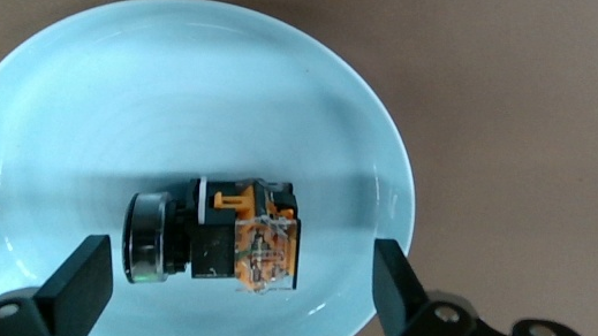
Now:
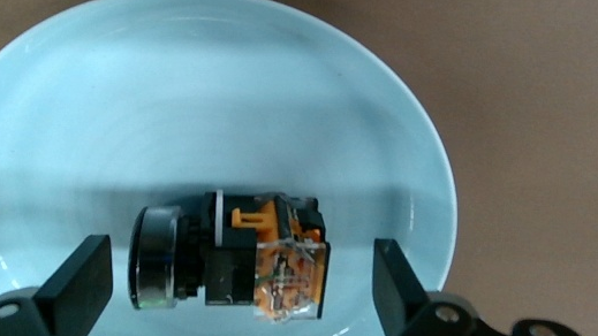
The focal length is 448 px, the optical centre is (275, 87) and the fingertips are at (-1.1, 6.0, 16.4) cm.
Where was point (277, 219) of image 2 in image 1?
[254, 201]
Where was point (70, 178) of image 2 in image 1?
[70, 169]
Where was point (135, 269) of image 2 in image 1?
[128, 247]
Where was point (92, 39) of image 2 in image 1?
[89, 44]
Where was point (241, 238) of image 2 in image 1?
[222, 217]
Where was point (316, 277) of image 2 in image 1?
[289, 251]
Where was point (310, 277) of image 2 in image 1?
[284, 251]
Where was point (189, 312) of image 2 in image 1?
[178, 285]
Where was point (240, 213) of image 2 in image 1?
[221, 196]
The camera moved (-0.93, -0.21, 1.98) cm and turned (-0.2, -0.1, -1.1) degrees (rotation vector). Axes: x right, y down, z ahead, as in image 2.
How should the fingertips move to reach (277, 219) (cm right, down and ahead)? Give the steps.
Match in image 1: (254, 201)
Lens distortion: small
Without the rotation = (254, 201) rotated by (0.2, 0.1, 1.1) degrees = (253, 199)
Shift in x = 253 - 277 = -24 px
Pixels from centre = 253 - 275 = -22 px
Depth = (focal length * move right - pixels from centre * move ahead) / shift = (448 * (-0.93) - (-22) * 1.98) / (-24) = (-416.64 - (-43.56)) / (-24) = -373.08 / (-24) = 15.5 cm
Right of the camera = (x - centre x) * depth / focal length = (277 - 275) * 15.5 / 448 = 0.1 cm
Down from the camera = (y - centre y) * depth / focal length = (219 - 87) * 15.5 / 448 = 4.6 cm
From the fingertips = (right, down, depth) - fingertips = (0.1, 4.6, 15.5) - (-1.1, 6.0, 16.4) = (1.2, -1.4, -0.9) cm
If I closed now, would that point be between the fingertips? maybe
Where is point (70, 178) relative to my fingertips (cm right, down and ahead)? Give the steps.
Match in image 1: (70, 169)
Lens distortion: small
Without the rotation = (70, 169) rotated by (0.2, 0.1, 1.1) degrees = (70, 163)
Shift in y = 163 - 178 = -15 px
Pixels from centre = 163 - 87 = 76 px
Depth = (focal length * move down - pixels from centre * move ahead) / shift = (448 * (-0.21) - 76 * 1.98) / (-15) = (-94.08 - 150.48) / (-15) = -244.56 / (-15) = 16.3 cm
Right of the camera = (x - centre x) * depth / focal length = (70 - 275) * 16.3 / 448 = -7.5 cm
Down from the camera = (y - centre y) * depth / focal length = (178 - 87) * 16.3 / 448 = 3.3 cm
From the fingertips = (right, down, depth) - fingertips = (-7.5, 3.3, 16.3) - (-1.1, 6.0, 16.4) = (-6.4, -2.7, -0.1) cm
If I closed now, would that point be between the fingertips? no
